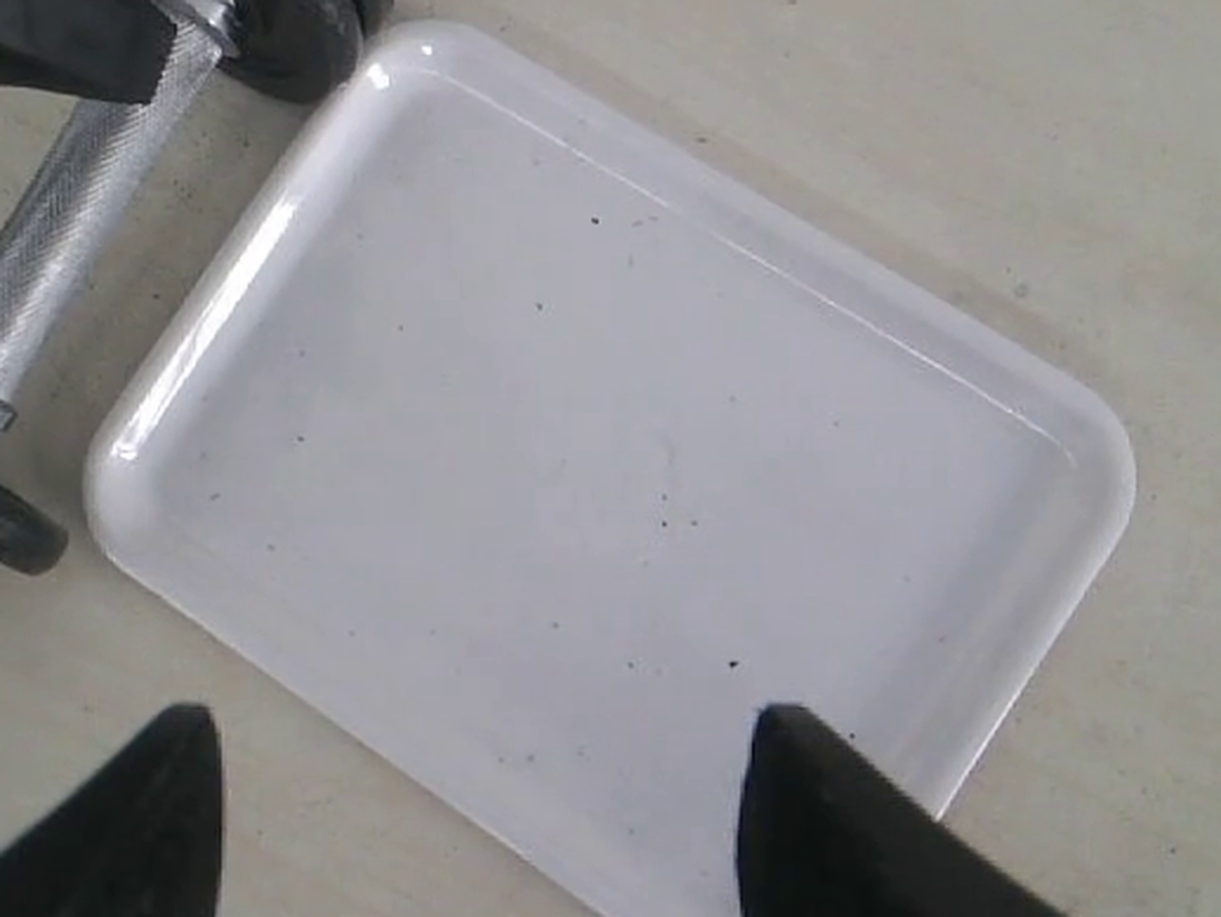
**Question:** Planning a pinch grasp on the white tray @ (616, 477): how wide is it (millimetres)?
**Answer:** 270 millimetres

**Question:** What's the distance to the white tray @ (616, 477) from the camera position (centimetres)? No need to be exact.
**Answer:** 35 centimetres

